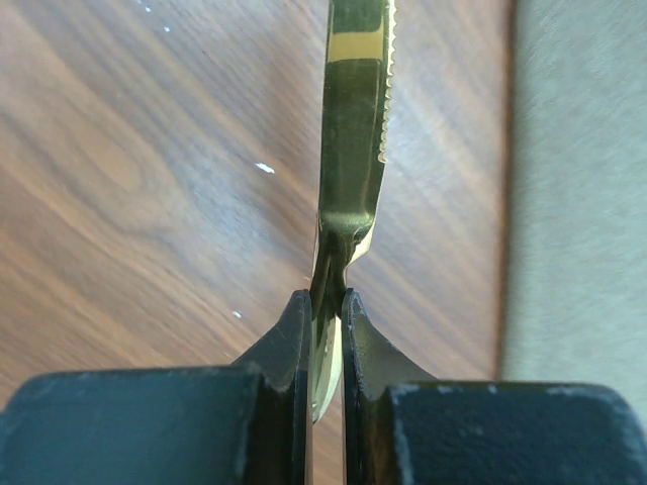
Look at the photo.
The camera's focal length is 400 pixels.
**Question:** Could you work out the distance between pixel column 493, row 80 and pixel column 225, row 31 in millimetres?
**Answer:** The distance is about 130 mm.

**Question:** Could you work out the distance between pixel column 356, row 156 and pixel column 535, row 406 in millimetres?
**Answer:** The distance is about 90 mm.

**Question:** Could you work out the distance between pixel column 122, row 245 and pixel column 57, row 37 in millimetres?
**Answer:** The distance is about 97 mm.

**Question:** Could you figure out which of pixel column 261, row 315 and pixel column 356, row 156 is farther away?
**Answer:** Pixel column 261, row 315, I'd say.

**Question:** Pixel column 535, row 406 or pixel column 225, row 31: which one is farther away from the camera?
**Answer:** The more distant is pixel column 225, row 31.

